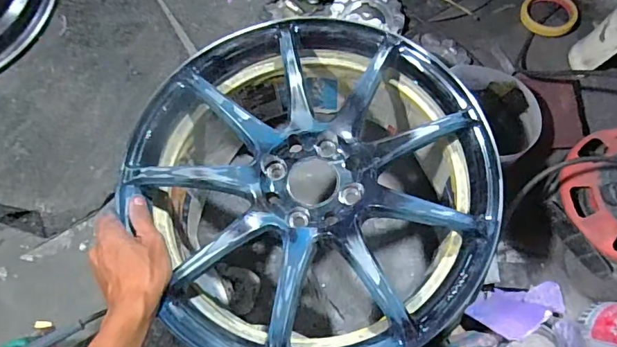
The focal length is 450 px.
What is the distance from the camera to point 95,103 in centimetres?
80.2

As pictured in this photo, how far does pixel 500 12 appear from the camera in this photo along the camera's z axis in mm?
778

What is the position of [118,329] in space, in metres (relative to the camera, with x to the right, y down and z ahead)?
(-0.161, 0.133, 0.404)

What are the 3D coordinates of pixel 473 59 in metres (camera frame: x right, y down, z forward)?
(0.286, -0.199, 0.752)

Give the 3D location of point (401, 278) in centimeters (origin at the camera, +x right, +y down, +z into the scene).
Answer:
(13.8, 15.6, 65.9)

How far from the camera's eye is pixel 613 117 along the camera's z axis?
2.373 feet

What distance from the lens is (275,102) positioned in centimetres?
70.1

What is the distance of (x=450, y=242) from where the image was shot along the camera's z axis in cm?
51.7

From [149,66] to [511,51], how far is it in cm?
62.9

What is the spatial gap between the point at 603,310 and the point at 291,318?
44.2 centimetres

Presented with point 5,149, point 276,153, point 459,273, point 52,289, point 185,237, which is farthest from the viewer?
point 5,149

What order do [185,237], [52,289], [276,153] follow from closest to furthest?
[276,153], [185,237], [52,289]

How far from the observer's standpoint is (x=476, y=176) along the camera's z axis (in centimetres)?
51.9

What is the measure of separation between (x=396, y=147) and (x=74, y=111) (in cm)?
57.3

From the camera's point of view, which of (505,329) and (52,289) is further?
(52,289)

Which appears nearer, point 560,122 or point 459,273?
point 459,273

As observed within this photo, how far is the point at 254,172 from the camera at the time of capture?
539mm

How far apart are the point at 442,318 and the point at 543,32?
565mm

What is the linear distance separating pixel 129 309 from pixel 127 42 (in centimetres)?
56.0

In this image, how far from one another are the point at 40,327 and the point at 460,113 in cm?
66.1

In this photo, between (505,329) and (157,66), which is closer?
(505,329)

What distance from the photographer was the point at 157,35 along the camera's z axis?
0.828m

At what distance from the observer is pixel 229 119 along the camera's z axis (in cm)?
54.9
